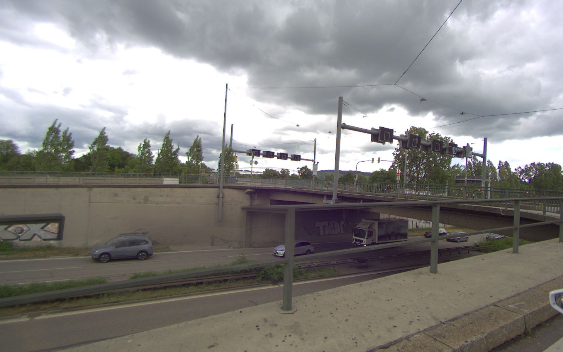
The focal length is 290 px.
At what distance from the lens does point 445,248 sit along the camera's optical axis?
3311cm

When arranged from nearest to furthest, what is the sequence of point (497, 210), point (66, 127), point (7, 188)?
point (497, 210), point (7, 188), point (66, 127)

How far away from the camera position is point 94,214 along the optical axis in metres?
28.3

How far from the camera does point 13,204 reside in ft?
83.0

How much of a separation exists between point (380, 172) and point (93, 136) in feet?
199

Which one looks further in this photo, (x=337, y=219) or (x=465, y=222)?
(x=337, y=219)

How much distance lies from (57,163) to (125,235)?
15372 mm

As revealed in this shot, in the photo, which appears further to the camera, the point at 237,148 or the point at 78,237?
the point at 237,148

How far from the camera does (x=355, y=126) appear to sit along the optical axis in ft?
83.0

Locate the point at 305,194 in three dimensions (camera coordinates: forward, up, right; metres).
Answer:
(30.76, -1.64, 2.32)

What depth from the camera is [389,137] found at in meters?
27.1

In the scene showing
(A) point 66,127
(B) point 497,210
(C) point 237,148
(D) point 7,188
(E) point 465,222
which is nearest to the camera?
(B) point 497,210

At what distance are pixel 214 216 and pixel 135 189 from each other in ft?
29.1

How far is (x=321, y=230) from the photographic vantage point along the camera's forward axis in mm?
42296

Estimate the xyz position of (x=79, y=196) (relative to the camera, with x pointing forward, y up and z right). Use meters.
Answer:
(27.67, -1.72, -19.59)

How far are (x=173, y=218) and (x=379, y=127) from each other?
923 inches

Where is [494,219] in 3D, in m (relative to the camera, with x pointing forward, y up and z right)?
(15.74, -2.17, 11.47)

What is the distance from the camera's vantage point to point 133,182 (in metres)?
29.9

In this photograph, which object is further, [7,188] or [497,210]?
[7,188]

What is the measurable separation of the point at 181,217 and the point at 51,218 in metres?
11.5

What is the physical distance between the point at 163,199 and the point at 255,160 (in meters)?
11.5

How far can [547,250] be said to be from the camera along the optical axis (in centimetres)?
552

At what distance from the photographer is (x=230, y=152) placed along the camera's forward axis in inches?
1834
